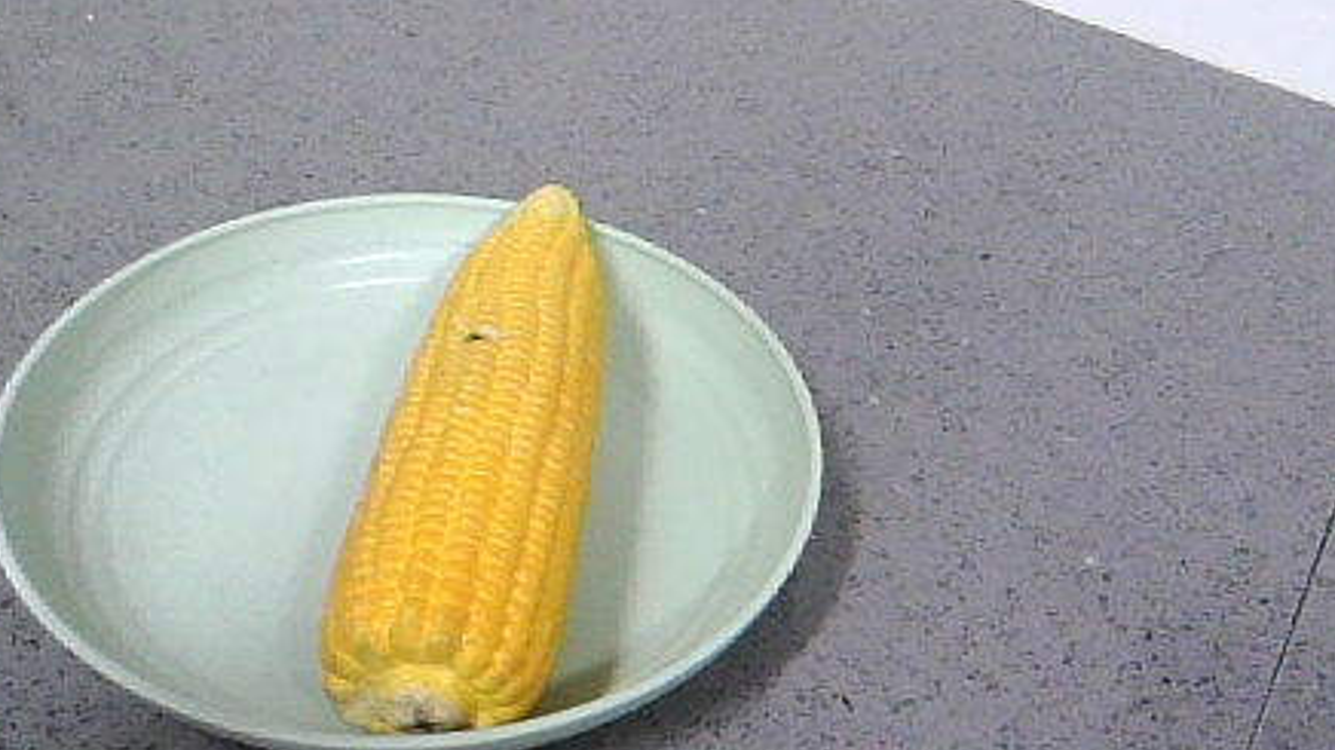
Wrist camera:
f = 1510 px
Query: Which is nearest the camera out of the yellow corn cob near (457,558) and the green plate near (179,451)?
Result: yellow corn cob
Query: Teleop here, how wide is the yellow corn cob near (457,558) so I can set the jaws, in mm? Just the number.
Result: 47
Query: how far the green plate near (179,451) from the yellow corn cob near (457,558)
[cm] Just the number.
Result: 10.9
